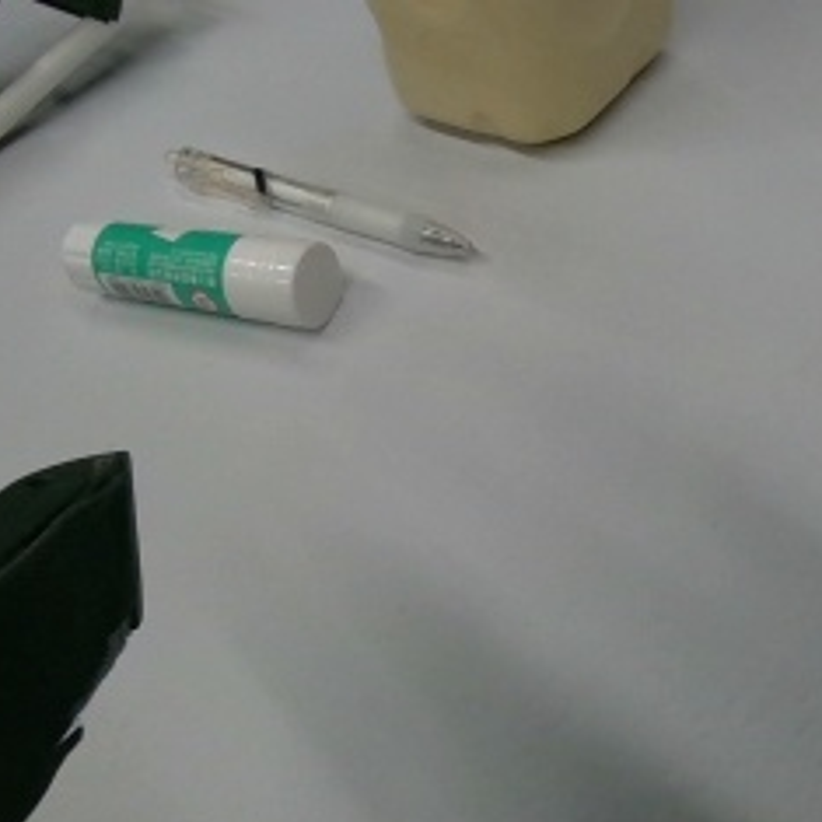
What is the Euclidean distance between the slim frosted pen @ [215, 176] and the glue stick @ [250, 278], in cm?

8.5 centimeters.

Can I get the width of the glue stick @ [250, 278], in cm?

2.3 centimeters.

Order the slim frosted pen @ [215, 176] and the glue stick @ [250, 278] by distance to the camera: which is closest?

The glue stick.

